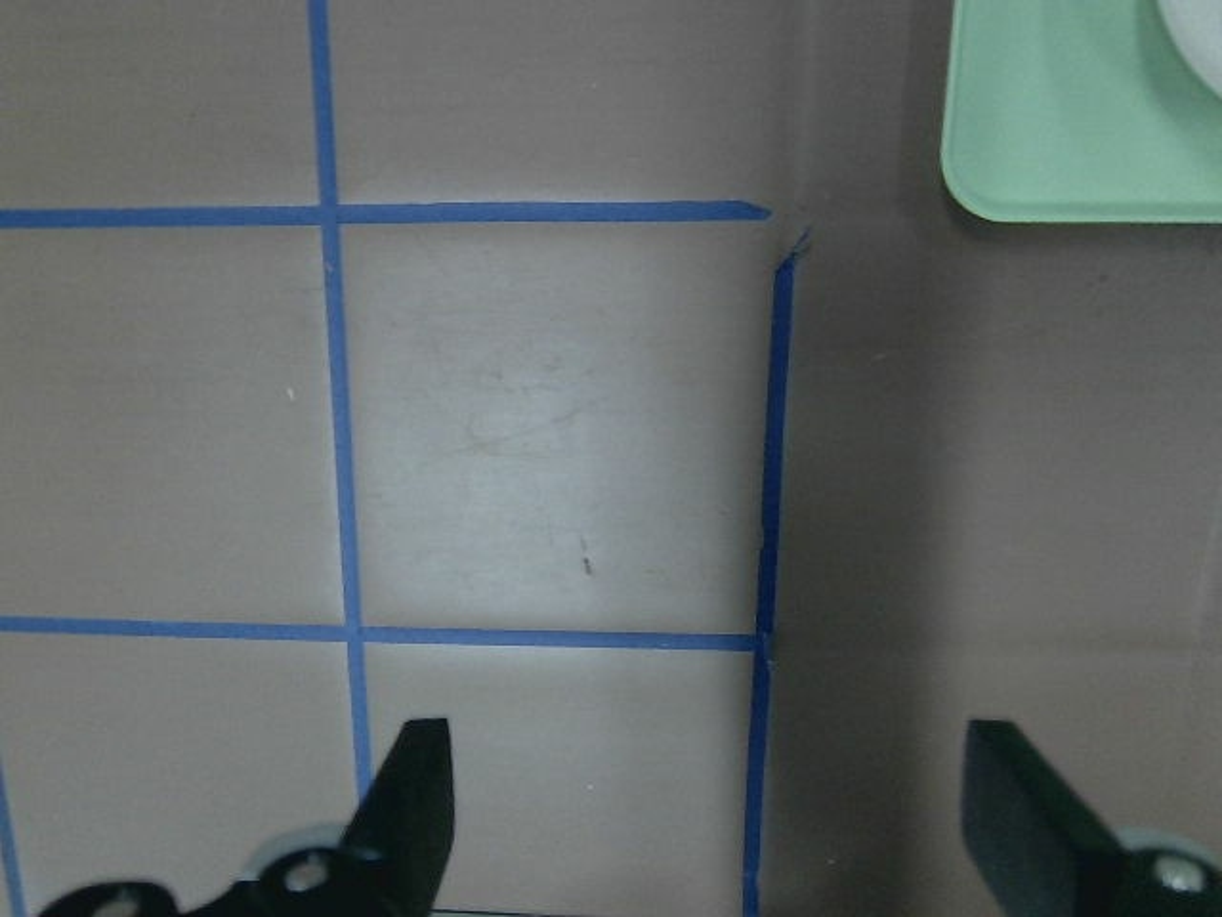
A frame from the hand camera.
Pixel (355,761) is 0.0 centimetres above the table.
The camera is 47.9 centimetres above the table.
